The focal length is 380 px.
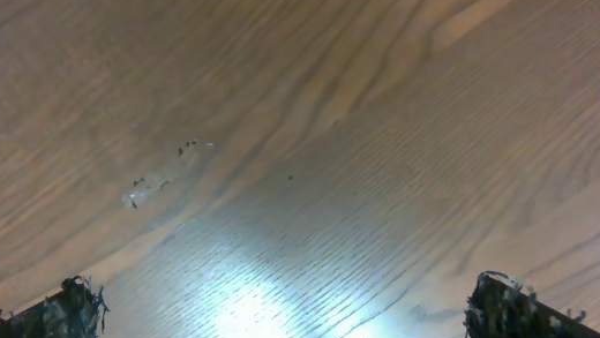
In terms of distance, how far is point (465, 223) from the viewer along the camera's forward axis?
0.342 meters

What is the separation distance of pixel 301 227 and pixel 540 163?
222 mm

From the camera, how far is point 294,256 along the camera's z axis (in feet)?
1.033

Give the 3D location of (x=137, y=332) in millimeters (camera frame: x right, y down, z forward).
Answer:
(-135, 137, 299)

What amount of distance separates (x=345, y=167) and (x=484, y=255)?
0.521ft

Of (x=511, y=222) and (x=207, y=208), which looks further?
(x=511, y=222)

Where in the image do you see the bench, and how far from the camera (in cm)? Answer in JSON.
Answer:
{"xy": [253, 309], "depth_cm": 31.5}

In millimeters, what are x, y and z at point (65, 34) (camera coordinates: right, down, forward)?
(-165, -95, 254)

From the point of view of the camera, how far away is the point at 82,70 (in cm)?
26.0

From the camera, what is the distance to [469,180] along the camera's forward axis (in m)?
0.336

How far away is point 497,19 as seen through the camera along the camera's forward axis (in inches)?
12.47

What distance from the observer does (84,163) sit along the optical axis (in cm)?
27.0

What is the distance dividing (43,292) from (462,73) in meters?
0.381

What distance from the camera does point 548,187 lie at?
0.353 meters

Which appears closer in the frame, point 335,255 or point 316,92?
point 316,92

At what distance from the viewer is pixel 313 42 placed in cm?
29.0

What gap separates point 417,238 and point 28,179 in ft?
1.041

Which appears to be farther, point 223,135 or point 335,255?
point 335,255
